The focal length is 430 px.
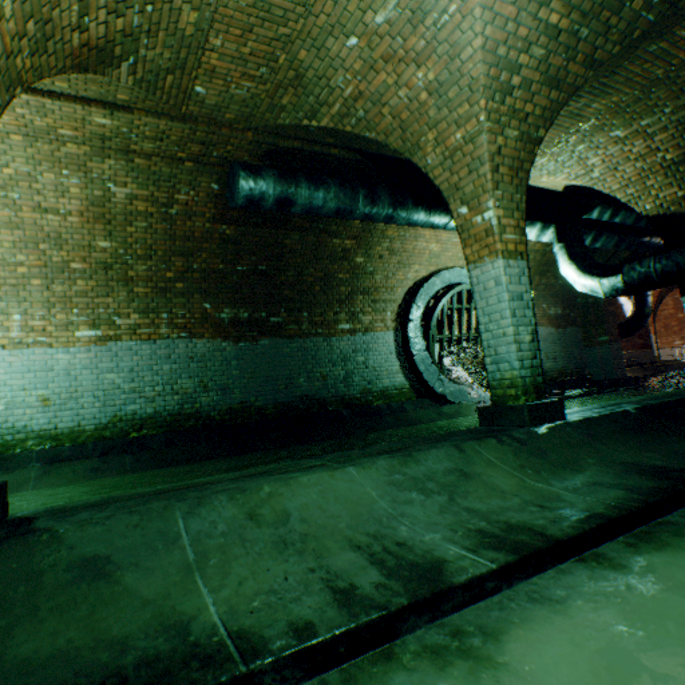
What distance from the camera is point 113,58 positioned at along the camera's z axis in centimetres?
409

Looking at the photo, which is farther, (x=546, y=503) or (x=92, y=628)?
(x=546, y=503)

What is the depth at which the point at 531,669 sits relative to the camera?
58.9 inches

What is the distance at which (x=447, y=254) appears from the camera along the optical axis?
10715mm

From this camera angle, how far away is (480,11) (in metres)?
4.00

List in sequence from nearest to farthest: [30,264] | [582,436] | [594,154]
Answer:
1. [582,436]
2. [30,264]
3. [594,154]

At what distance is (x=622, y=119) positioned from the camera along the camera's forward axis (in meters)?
6.99

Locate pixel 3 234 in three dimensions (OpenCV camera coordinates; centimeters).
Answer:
(-508, -160, 621)

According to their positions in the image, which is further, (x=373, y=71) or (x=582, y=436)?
(x=373, y=71)

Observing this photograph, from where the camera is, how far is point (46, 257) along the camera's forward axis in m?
6.58

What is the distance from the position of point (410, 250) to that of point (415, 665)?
9222 mm

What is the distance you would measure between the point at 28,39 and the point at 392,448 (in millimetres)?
4252

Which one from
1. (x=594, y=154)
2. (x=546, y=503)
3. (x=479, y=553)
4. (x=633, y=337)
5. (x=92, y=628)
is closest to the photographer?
(x=92, y=628)

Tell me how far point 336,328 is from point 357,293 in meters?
0.98

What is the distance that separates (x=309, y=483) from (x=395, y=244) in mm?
7675

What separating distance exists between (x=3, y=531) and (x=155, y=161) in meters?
5.66

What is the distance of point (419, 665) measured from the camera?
1565 millimetres

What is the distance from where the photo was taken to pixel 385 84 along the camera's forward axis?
16.1ft

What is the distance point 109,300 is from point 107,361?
1.05m

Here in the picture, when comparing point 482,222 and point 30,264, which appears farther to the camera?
point 30,264

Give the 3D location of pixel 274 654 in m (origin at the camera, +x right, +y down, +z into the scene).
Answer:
(-0.25, 1.13, 1.50)

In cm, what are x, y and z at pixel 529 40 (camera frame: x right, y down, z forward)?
(181, -295, 440)

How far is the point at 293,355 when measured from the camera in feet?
28.9
